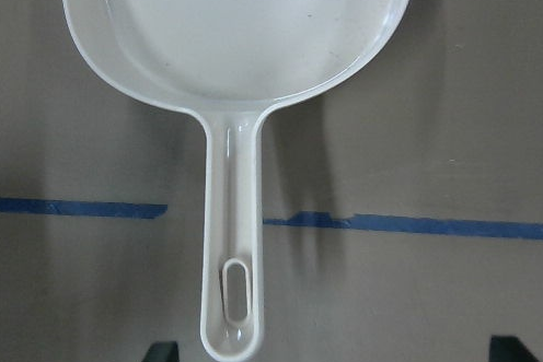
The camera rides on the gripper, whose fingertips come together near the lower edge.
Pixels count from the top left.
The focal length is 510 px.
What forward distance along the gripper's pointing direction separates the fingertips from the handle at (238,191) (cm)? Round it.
8
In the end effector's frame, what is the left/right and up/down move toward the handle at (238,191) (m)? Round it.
left 0.04, up 0.04
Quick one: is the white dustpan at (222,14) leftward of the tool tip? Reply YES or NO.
YES
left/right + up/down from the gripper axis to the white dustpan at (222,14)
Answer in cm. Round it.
left 5, up 13
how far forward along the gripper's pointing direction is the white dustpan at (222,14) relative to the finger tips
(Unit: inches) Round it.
6
